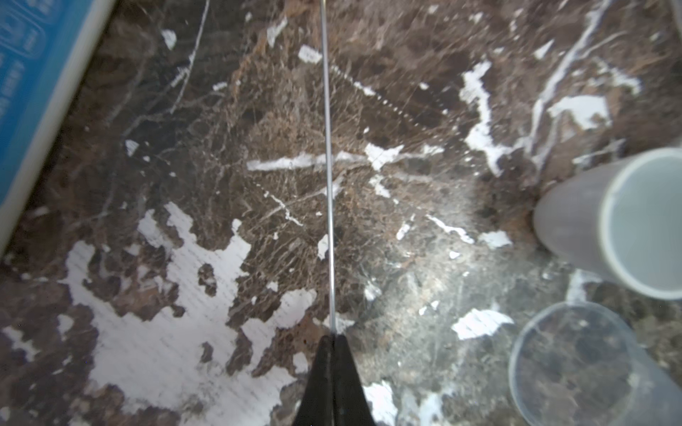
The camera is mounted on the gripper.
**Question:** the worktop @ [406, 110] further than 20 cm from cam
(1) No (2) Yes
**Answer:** 1

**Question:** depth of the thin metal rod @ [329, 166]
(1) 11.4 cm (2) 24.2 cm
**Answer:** 1

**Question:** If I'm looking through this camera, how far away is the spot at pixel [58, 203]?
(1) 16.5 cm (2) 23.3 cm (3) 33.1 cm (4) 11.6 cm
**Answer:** 4

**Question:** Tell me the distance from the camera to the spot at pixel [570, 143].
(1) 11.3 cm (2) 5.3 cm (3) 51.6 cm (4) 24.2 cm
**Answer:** 1

